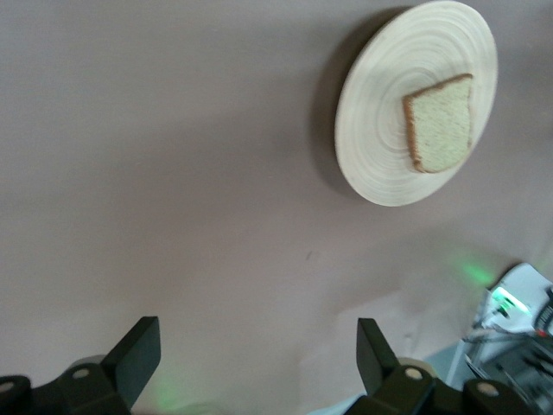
Need depth of point (215, 167) from the camera.
Answer: Somewhere near 45.2 cm.
how much farther is point (484, 196) compared to point (238, 82)
Answer: Roughly 31.7 cm.
What is the distance between the camera and point (408, 67)?
Answer: 48.3 cm from the camera.
Please estimate how far point (256, 171) lies from point (280, 105).
Answer: Best guess: 9.6 cm.
How far from the camera would you say point (263, 144) is?
Answer: Point (263, 144) sits about 46.5 cm away.
